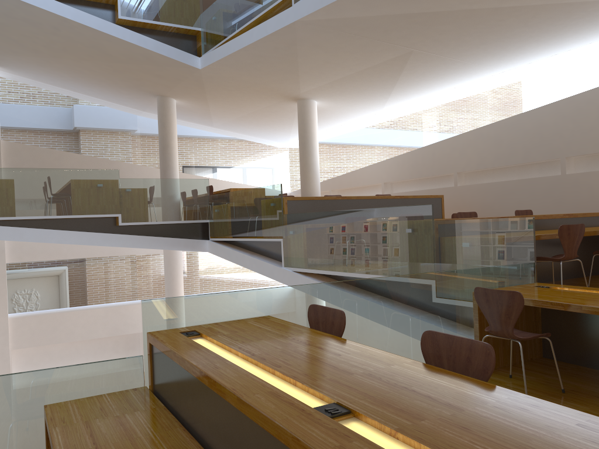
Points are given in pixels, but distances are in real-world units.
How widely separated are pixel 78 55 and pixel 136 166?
3757mm

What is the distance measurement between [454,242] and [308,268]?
8.21ft

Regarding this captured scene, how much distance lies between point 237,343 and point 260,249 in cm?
610

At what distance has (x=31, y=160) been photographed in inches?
482

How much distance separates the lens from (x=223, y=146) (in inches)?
585

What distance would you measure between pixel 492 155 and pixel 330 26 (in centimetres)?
388

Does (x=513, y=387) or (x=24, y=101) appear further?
(x=24, y=101)

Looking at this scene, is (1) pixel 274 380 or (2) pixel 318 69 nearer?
(1) pixel 274 380

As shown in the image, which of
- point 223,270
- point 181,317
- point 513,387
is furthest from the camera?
point 223,270

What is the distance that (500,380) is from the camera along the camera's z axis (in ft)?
12.1

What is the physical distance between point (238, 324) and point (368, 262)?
325cm

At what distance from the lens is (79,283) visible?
12928mm

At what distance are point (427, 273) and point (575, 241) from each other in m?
1.82

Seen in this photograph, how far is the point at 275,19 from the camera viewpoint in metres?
7.41

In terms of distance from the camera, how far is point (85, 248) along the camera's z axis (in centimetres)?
1278

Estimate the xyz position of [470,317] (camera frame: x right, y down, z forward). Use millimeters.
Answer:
(1315, 720, 4001)

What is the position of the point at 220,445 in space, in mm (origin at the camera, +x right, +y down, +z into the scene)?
(-295, 831, 1947)

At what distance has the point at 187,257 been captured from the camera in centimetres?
1428

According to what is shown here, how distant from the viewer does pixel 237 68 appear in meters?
9.42

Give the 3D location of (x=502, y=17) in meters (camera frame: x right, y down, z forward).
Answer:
(2.65, -2.69, 6.75)

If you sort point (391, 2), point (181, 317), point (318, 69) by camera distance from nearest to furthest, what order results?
point (181, 317) → point (391, 2) → point (318, 69)

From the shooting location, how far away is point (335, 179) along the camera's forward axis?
13480 millimetres

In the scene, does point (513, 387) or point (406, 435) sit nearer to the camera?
point (406, 435)
